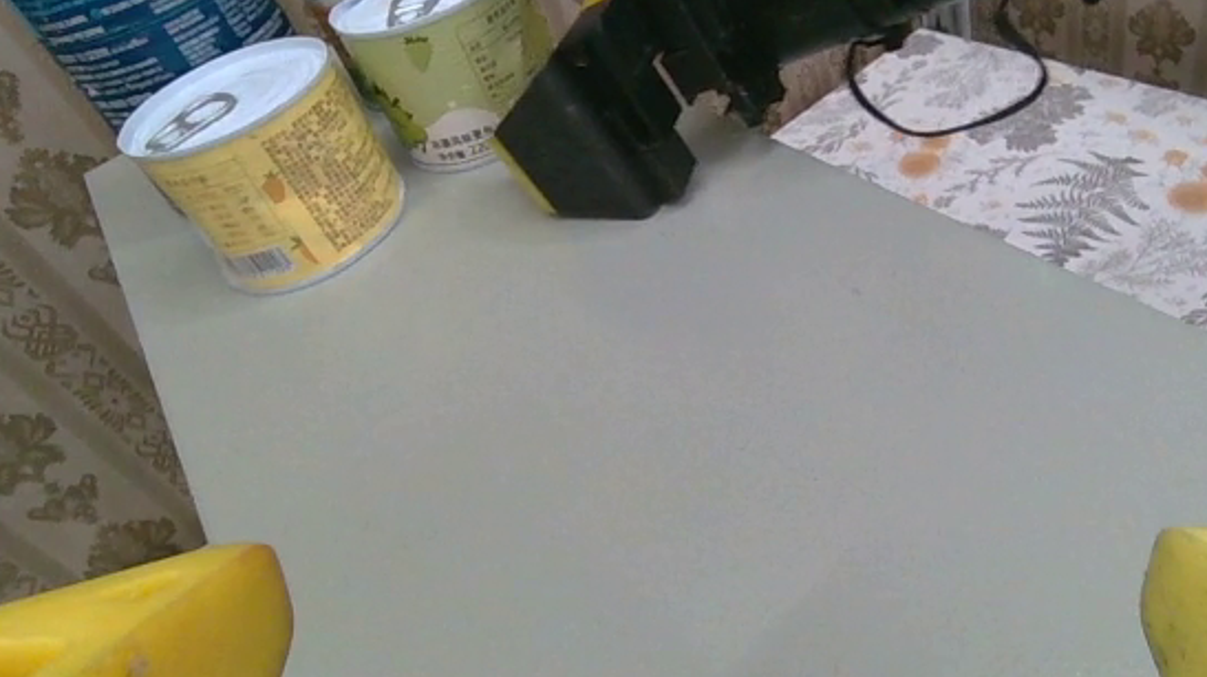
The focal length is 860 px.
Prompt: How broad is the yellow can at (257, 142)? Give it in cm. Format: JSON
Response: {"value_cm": 6.7}

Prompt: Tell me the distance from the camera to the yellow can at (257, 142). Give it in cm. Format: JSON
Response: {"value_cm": 27.4}

